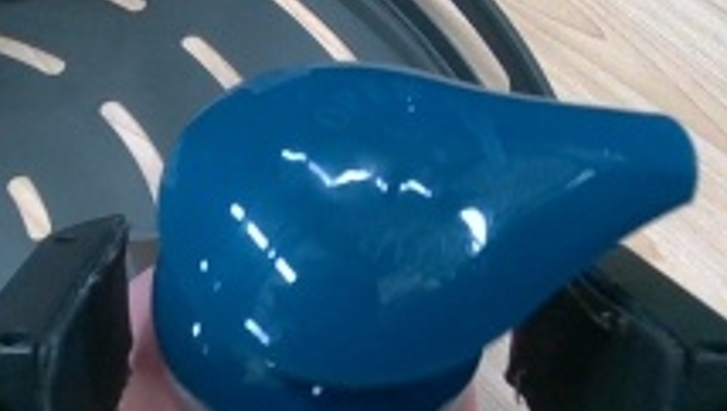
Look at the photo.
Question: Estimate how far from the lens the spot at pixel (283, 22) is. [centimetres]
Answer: approx. 27.3 centimetres

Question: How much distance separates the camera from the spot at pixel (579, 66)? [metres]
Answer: approx. 0.285 metres

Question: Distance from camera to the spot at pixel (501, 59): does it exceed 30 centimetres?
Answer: no

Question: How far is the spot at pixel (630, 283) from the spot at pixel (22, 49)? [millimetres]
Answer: approx. 230 millimetres

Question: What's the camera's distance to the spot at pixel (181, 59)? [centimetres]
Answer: approx. 25.7 centimetres

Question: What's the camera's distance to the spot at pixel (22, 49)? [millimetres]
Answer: approx. 249 millimetres

